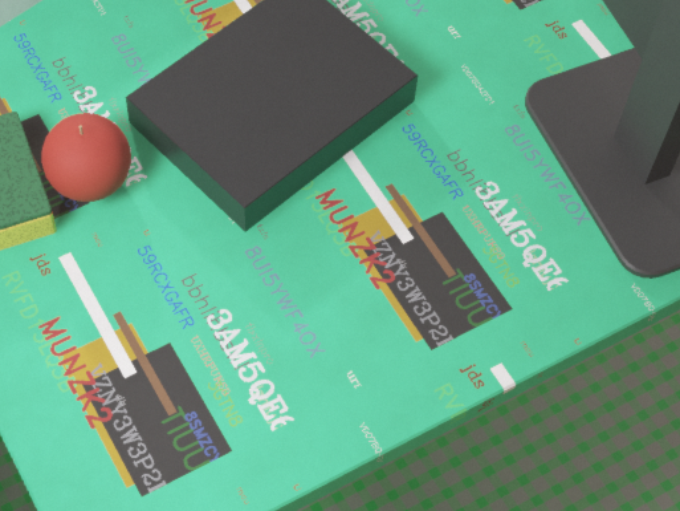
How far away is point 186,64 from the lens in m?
1.242

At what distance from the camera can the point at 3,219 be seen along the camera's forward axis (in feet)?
3.790

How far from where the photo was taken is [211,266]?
1.184 metres

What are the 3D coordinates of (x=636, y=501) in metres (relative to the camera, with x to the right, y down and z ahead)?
(0.397, 0.328, 1.890)

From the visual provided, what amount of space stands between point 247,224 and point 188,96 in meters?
0.129

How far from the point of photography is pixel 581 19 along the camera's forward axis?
133.8 centimetres

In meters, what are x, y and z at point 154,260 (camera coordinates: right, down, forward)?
(-0.158, 0.004, 1.184)

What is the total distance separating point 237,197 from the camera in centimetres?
117.3

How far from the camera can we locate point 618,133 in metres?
1.247

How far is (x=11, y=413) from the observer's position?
43.57 inches

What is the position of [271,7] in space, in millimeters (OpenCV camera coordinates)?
(-63, -227, 1279)

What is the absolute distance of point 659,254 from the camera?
1198 mm

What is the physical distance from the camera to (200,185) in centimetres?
121.4
